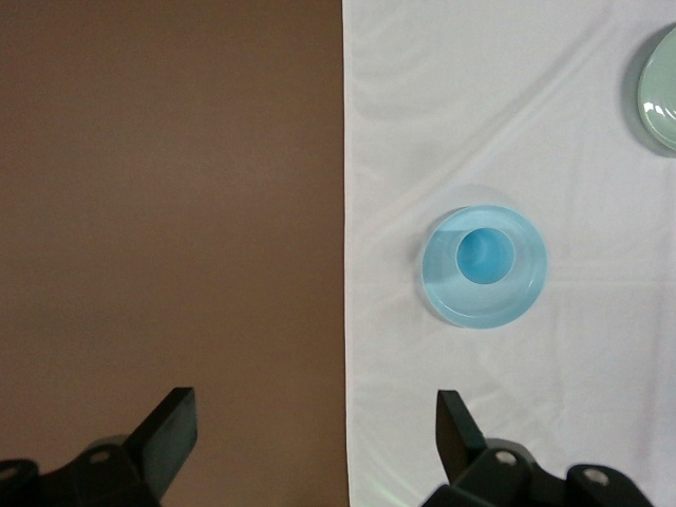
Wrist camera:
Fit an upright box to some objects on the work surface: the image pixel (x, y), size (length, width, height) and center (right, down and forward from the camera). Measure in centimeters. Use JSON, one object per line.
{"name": "blue saucer", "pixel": [484, 266], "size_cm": [18.0, 18.0, 6.5], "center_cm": [21.8, 2.5, 58.2]}

